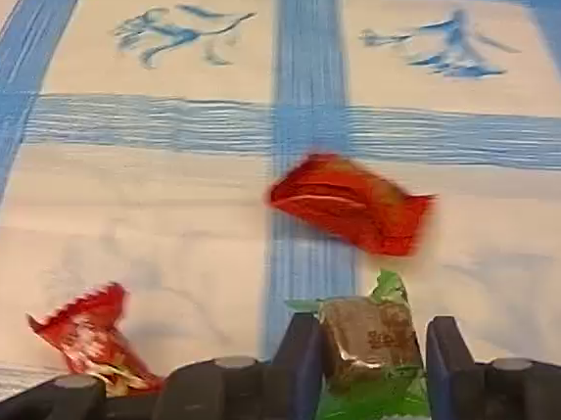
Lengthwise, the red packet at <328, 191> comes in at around 4.4 cm.
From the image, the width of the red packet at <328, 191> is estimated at 2.2 cm.
